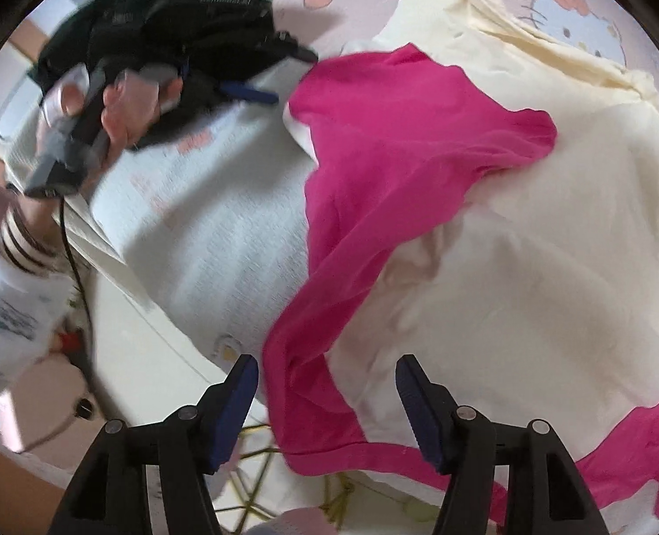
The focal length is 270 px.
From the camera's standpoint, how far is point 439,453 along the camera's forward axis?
0.204ft

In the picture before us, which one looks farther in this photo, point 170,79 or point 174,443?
point 170,79

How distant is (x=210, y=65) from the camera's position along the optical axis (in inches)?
8.03

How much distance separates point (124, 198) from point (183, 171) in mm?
122

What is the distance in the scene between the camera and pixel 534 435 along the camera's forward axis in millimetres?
56

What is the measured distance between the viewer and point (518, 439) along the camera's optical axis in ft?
0.19

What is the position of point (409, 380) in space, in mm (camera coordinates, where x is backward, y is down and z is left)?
(-98, 45, -32)

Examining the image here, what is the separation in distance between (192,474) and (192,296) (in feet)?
0.63

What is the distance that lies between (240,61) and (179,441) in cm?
32.2

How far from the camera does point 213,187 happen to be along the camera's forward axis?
238 millimetres

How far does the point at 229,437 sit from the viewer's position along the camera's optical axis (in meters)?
0.07

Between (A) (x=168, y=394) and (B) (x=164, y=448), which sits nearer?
(B) (x=164, y=448)

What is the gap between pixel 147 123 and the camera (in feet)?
0.44

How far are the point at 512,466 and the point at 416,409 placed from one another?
0.04 m

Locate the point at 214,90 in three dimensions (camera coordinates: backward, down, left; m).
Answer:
(-0.128, -0.108, 0.069)

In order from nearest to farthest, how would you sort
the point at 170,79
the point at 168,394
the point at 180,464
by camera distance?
the point at 180,464, the point at 170,79, the point at 168,394

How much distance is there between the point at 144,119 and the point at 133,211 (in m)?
0.19

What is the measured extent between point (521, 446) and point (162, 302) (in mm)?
282

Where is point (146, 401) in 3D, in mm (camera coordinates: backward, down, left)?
(-849, 556, 777)

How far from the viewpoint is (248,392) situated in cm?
9.8

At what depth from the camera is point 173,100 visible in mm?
123

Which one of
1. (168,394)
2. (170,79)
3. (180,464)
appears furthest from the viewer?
(168,394)

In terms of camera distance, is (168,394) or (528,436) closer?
(528,436)
